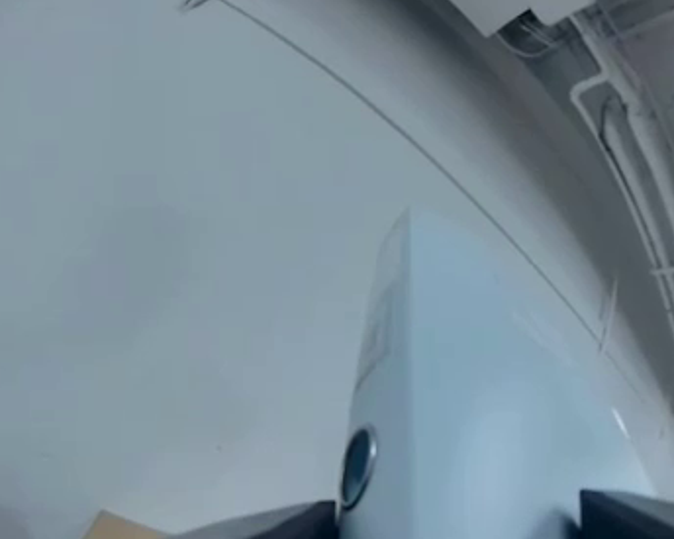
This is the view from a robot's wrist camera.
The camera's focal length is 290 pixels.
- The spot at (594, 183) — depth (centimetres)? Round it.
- 168 centimeters.
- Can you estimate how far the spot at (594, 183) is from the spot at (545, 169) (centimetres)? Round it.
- 66 centimeters.
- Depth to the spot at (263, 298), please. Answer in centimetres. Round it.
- 79 centimeters.
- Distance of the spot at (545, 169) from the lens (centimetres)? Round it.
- 149 centimeters.
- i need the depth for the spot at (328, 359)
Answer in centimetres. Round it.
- 79 centimeters.
